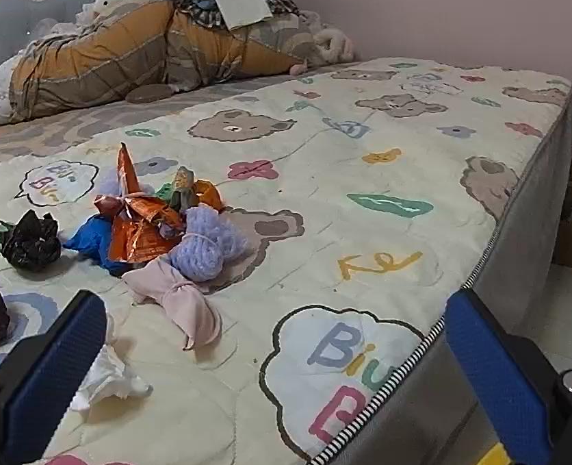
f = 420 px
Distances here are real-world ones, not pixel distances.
- direct distance point (x=477, y=319)–point (x=459, y=413): 16.5 inches
- point (x=166, y=153) depth value: 29.4 inches
- nearest to cam (point (x=224, y=372)|point (x=477, y=319)): point (x=477, y=319)
- depth to point (x=459, y=413): 17.2 inches
